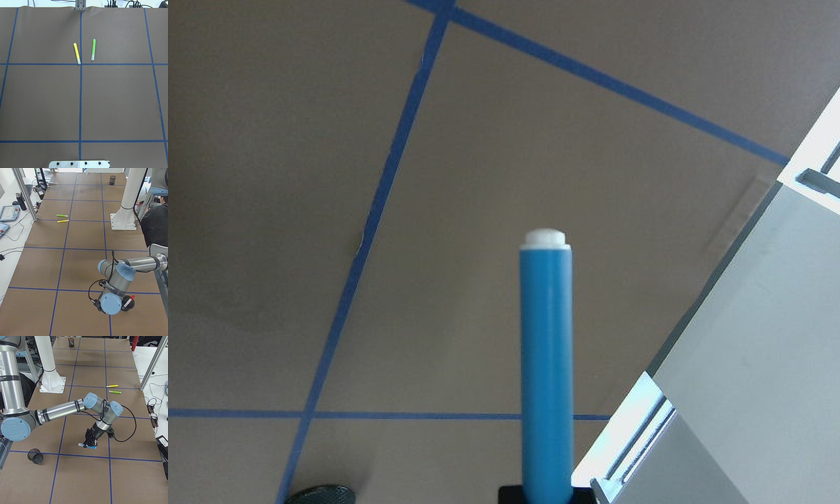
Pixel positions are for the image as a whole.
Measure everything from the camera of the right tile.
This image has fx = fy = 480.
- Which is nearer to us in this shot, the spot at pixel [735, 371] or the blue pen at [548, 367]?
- The blue pen at [548, 367] sits closer.
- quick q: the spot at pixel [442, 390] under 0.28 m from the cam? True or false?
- false
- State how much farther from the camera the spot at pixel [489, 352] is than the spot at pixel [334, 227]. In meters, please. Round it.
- Roughly 0.12 m farther from the camera.
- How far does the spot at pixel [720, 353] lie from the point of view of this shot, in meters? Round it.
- Depth: 1.03 m.
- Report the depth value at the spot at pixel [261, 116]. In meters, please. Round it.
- Somewhere near 0.31 m.
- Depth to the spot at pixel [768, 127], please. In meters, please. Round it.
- Roughly 0.42 m from the viewpoint.
